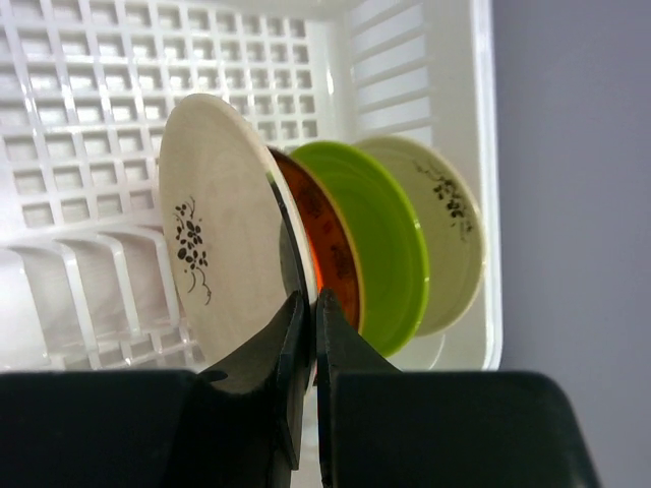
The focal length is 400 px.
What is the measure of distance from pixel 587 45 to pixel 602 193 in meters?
0.142

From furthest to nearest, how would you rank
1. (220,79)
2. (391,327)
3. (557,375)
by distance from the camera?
(557,375)
(220,79)
(391,327)

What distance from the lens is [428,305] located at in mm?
288

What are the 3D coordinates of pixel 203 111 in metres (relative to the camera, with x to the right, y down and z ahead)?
(-0.051, -0.056, 0.166)

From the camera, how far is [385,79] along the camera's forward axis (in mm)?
313

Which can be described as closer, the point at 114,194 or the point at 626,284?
the point at 114,194

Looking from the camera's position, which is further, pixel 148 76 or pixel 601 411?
pixel 601 411

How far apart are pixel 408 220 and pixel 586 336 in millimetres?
339

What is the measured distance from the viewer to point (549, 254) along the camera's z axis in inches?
17.87

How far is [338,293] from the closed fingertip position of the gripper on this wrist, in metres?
0.059

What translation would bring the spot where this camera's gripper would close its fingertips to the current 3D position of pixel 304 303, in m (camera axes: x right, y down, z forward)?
(-0.002, -0.001, -0.020)

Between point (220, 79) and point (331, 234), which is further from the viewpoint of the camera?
point (220, 79)

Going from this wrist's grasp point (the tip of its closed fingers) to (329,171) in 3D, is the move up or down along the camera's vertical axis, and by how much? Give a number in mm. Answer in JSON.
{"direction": "up", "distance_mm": 69}

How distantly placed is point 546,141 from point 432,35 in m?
0.228

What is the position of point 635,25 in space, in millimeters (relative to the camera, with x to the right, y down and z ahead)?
(267, -192, 346)

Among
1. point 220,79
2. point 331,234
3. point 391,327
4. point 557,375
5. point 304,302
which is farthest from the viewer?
point 557,375

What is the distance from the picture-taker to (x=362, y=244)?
263 mm

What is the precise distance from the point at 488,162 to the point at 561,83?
219mm

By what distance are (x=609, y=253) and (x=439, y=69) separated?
0.278 m

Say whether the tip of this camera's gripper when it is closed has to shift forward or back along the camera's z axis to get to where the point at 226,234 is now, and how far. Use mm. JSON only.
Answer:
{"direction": "forward", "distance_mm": 42}

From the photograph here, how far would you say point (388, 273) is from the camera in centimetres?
25.3

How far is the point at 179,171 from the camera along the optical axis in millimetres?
203

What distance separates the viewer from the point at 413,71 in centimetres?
28.9

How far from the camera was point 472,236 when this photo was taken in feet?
0.862

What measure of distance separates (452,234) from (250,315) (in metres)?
0.153

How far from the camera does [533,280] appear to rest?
1.563 ft

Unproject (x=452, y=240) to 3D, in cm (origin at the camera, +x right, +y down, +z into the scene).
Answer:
(8.5, -0.4, 27.5)
